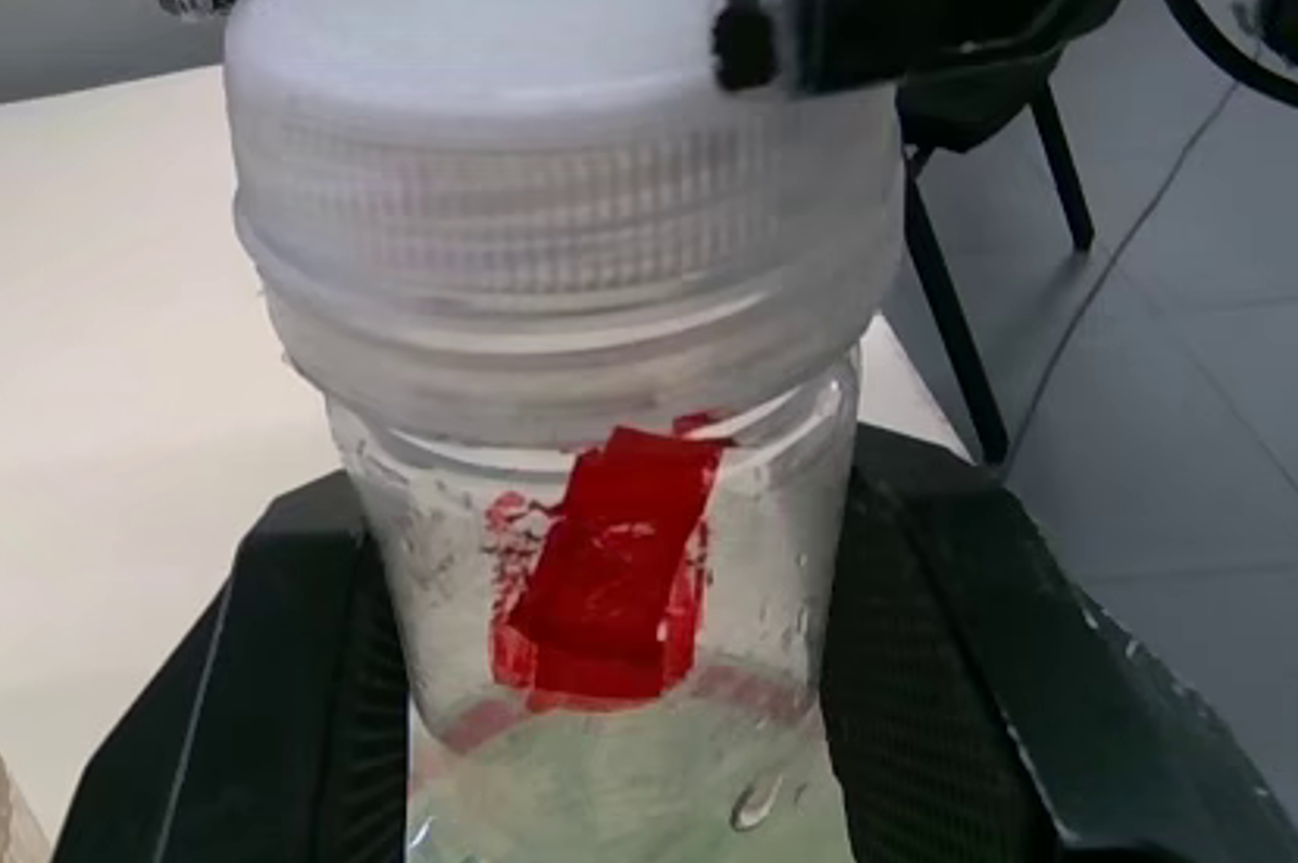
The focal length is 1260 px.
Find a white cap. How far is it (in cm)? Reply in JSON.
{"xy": [520, 226], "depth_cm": 5.8}
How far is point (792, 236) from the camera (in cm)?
6.1
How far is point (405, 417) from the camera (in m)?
0.067
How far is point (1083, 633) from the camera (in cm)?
6.4
